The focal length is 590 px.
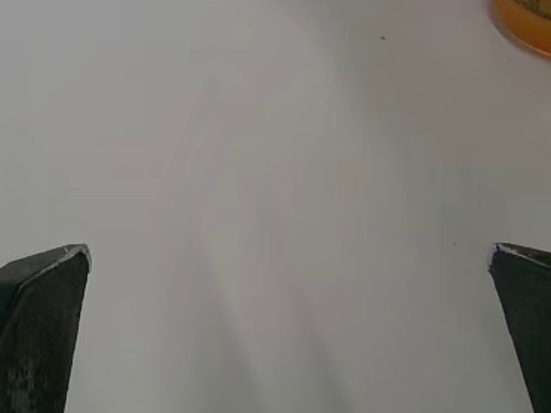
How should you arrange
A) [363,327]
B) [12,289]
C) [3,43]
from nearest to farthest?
[12,289] → [363,327] → [3,43]

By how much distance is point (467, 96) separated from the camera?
0.639ft

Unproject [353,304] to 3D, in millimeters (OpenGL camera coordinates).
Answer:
(21, -27, -163)

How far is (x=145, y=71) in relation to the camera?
0.698 ft

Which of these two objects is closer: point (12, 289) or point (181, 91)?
point (12, 289)

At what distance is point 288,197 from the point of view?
0.182m

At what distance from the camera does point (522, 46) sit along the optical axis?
0.200 m

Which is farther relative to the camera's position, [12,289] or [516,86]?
[516,86]

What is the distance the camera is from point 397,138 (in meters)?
0.189

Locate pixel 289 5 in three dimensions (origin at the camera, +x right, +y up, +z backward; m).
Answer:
(0.005, 0.077, -0.223)

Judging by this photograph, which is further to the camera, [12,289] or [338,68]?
[338,68]

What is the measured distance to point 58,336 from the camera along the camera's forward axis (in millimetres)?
83

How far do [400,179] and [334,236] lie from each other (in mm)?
28

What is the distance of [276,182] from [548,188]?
0.082m

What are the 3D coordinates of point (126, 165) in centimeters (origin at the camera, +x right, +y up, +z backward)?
(-5.0, 1.4, -19.4)

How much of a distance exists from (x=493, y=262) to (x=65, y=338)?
73 millimetres

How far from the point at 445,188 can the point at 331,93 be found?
0.051 m

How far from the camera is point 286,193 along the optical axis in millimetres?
183

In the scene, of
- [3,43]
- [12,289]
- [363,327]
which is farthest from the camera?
[3,43]

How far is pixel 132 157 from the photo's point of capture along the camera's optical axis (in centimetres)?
19.5

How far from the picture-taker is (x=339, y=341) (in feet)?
0.520

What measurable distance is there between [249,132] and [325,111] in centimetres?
2.6

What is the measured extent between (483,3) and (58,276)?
18.5 centimetres
